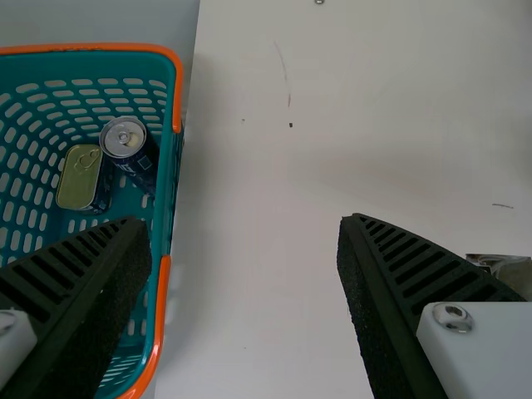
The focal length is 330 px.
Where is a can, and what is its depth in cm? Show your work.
Pixel: (126, 141)
Edge pixels: (121, 168), (151, 138)
Size in pixels = √((151 - 121)² + (168 - 138)²) = 42 px
Actual size ≈ 5.1 cm
Distance = focal length × actual size / size in pixels = 330 × 5.1 / 42 = 40.1 cm
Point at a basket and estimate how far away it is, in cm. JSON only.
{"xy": [61, 91], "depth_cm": 42.8}
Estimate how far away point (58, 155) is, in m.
0.49
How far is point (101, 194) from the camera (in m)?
0.47
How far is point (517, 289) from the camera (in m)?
0.33
